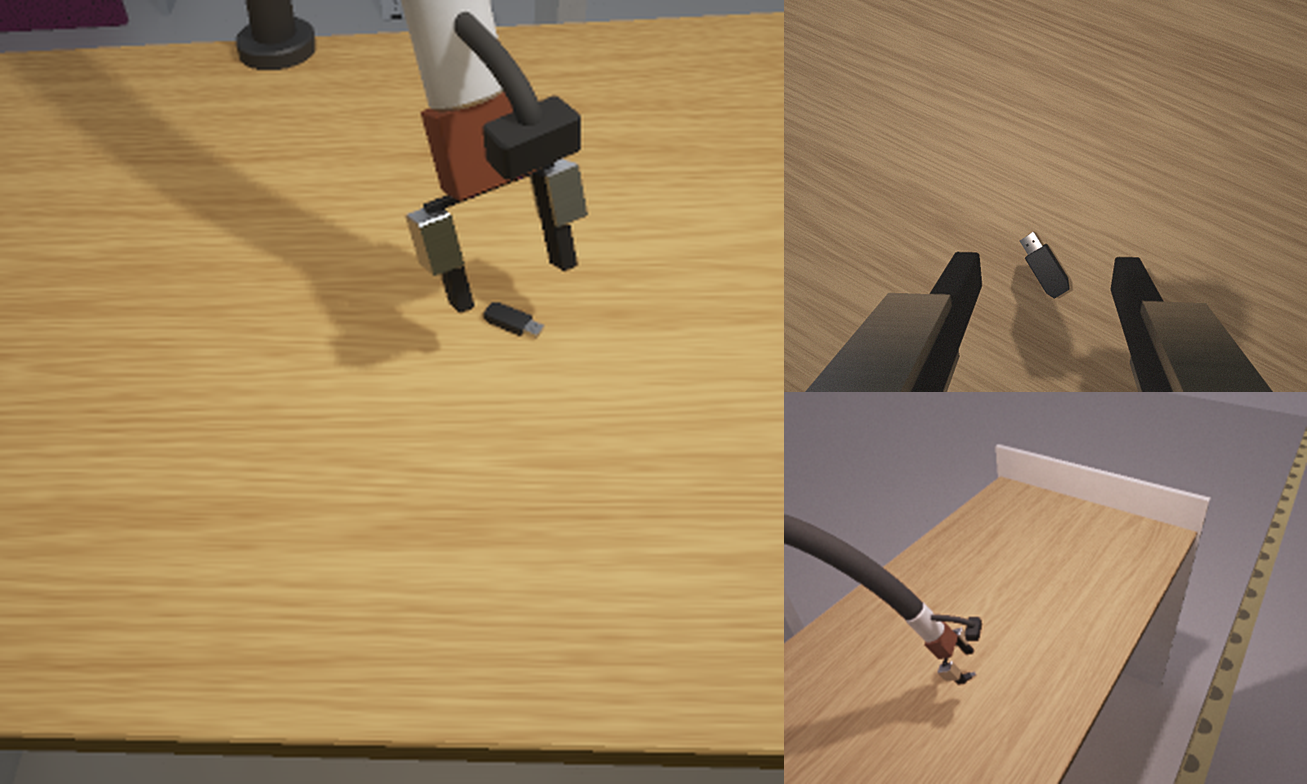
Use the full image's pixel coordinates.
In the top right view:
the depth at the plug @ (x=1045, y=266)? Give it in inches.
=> 6.7 in
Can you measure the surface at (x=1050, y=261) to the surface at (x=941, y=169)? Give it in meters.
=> 0.107 m
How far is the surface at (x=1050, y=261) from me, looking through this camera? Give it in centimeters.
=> 17.0 cm
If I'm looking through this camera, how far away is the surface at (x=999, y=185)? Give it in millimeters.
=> 184 mm
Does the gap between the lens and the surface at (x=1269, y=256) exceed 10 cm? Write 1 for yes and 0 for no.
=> 1
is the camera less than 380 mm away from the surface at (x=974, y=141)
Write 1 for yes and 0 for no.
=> 1
